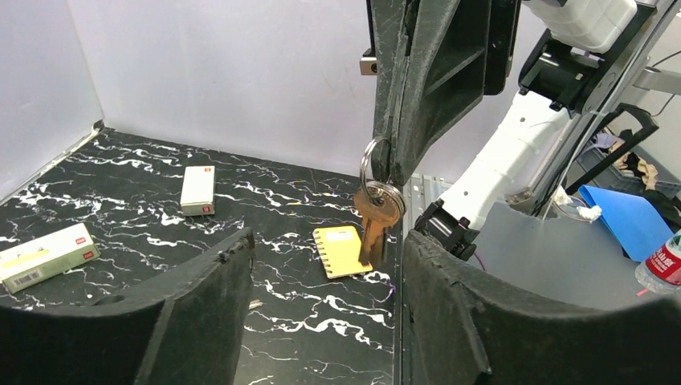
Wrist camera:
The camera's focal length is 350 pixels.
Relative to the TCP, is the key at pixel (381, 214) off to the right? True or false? True.
